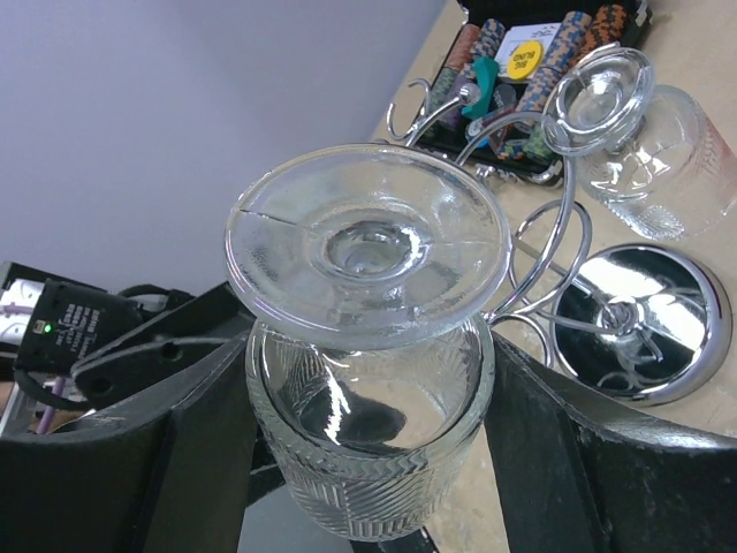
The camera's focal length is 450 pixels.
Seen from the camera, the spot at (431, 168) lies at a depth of 10.5 cm.
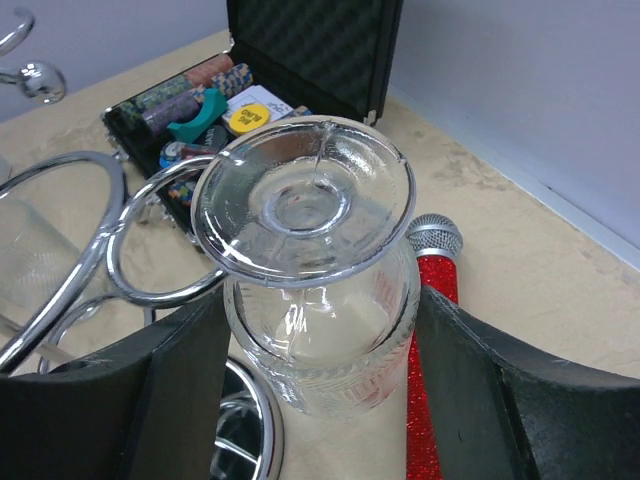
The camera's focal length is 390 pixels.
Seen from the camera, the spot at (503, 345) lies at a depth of 8.7 cm.
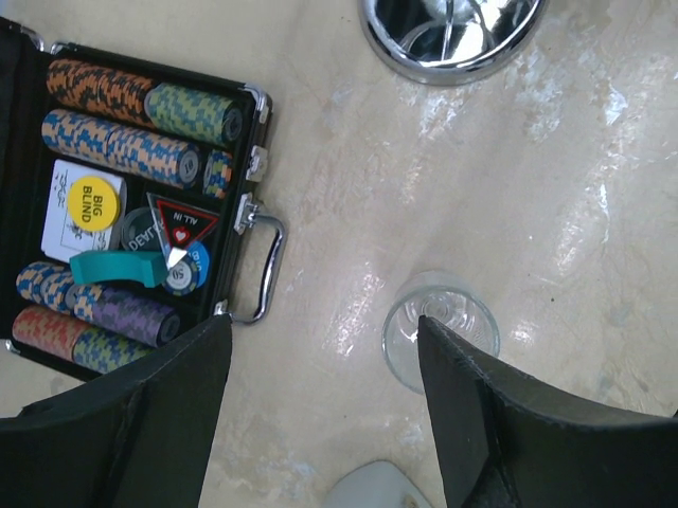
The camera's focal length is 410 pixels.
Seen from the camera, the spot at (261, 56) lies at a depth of 35.8 cm.
